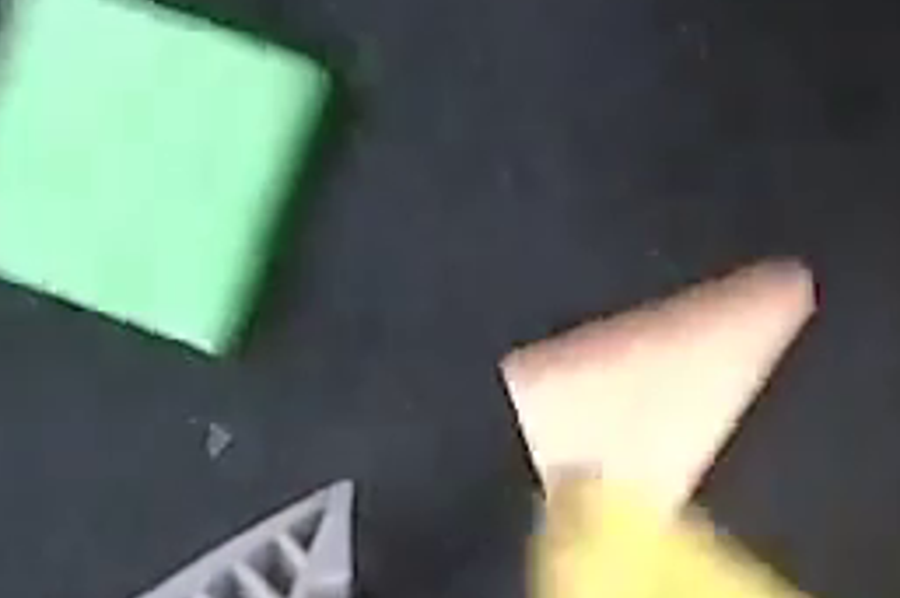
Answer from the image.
For moving the green square to the tan triangle, state the direction in the image: up or down.
Answer: down
If the tan triangle stays put, which way does the green square go to reach it, right or left?
Answer: right
Is the tan triangle more than 44 mm in width?
Answer: no
